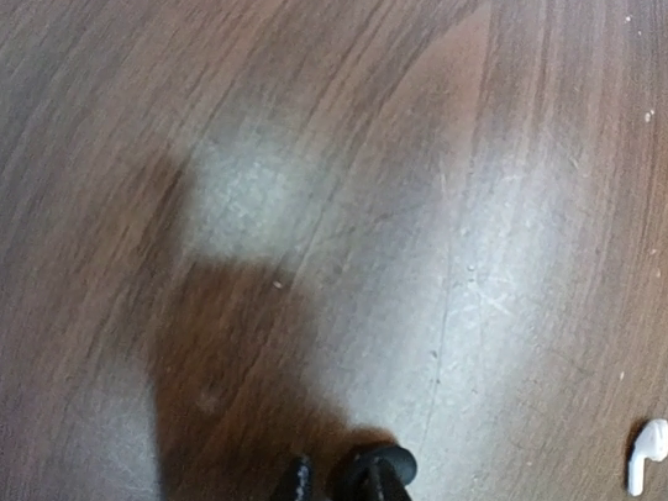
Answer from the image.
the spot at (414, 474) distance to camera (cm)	10
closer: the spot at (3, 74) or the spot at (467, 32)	spot at (3, 74)
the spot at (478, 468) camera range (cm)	11
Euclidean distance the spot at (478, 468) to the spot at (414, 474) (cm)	2
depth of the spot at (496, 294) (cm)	11
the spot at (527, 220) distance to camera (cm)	12
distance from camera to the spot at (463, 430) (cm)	11
